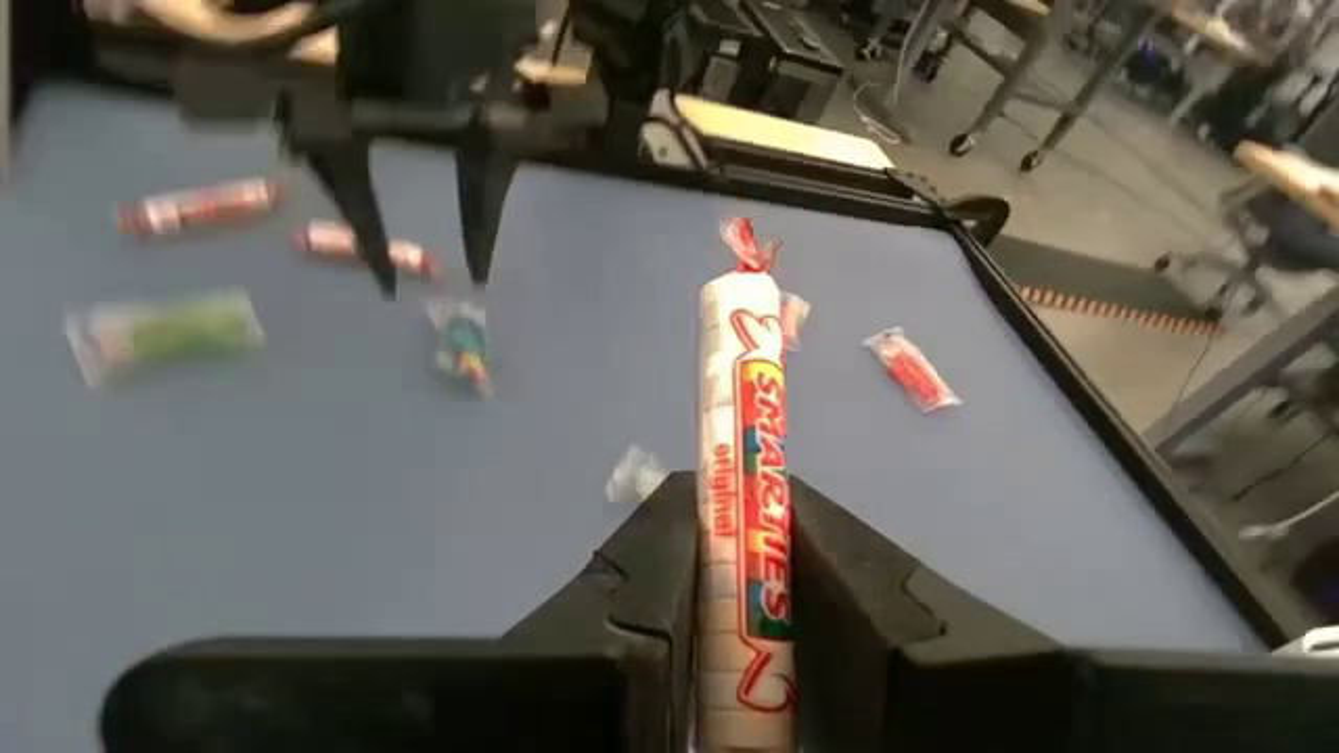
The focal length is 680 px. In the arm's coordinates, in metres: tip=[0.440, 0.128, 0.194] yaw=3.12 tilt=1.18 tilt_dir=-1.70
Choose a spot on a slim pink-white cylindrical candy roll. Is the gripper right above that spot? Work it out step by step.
Slim pink-white cylindrical candy roll: at (745, 452)
Spot straight below the gripper: (740, 495)
Offset right in the image: about -0.006 m
Offset up in the image: about -0.009 m (as if seen from straight overhead; perspective puts the point's pixel above the landing spot)
Image right, in the arm's axes = (cos(yaw), sin(yaw)) = (cos(3.12), sin(3.12)) = (-1.000, 0.022)
Image up, in the arm's axes = (-sin(yaw), cos(yaw)) = (-0.022, -1.000)
Move = offset right * image right + offset up * image up = -0.006 * (-1.000, 0.022) + (-0.009) * (-0.022, -1.000) = (0.006, 0.009) m
Target = tip + move = (0.440, 0.128) + (0.006, 0.009) = (0.446, 0.137) m
Distance to move = sqrt(0.006^2 + 0.009^2) = 0.011 m
Lined up (within 0.02 m)? 0.011 < 0.02, so yes
